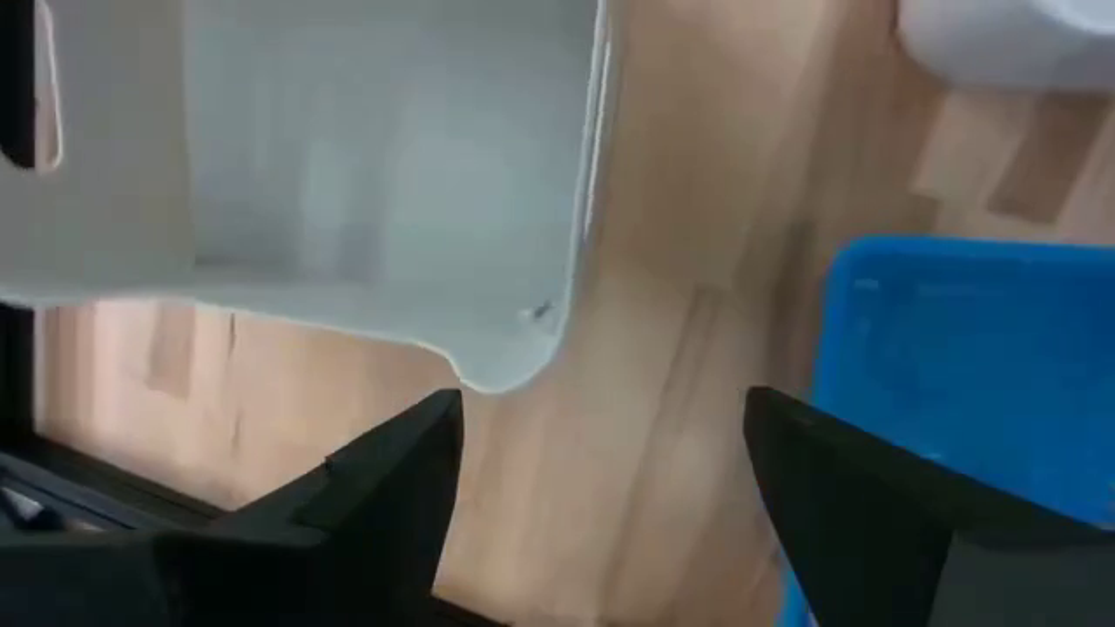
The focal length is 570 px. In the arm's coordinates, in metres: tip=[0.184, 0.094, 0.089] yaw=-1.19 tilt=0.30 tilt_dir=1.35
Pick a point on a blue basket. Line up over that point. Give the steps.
Blue basket: at (966, 359)
Spot straight below the gripper: (662, 314)
Gap right in the picture ≈ 0.106 m
Gap up in the picture ≈ -0.012 m
Picture right, in the arm's axes = (cos(yaw), sin(yaw)) = (cos(-1.19), sin(-1.19)) = (0.372, -0.928)
Picture up, in the arm's axes = (-sin(yaw), cos(yaw)) = (0.928, 0.372)
Move = gap right · picture right + gap up · picture up = 0.106 · (0.372, -0.928) + (-0.012) · (0.928, 0.372) = (0.028, -0.103) m
New position = tip + move = (0.184, 0.094) + (0.028, -0.103) = (0.212, -0.009) m
Distance to move = √(0.028² + (-0.103)²) = 0.107 m
Lined up to begin with (within 0.02 m)? 0.107 ≥ 0.02, so no
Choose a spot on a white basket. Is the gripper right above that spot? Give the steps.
White basket: at (326, 173)
Spot straight below the gripper: (662, 314)
Gap right in the picture ≈ -0.142 m
Gap up in the picture ≈ 0.057 m
Picture right, in the arm's axes = (cos(yaw), sin(yaw)) = (cos(-1.19), sin(-1.19)) = (0.372, -0.928)
Picture up, in the arm's axes = (-sin(yaw), cos(yaw)) = (0.928, 0.372)
Move = gap right · picture right + gap up · picture up = -0.142 · (0.372, -0.928) + 0.057 · (0.928, 0.372) = (0.000, 0.153) m
New position = tip + move = (0.184, 0.094) + (0.000, 0.153) = (0.184, 0.247) m
Distance to move = √(0.000² + 0.153²) = 0.153 m
Lined up (within 0.02 m)? 0.153 ≥ 0.02, so no
